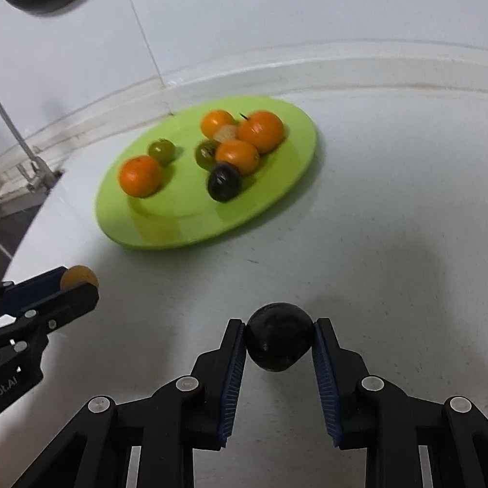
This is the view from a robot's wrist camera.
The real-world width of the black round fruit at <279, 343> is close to 2.8 cm.
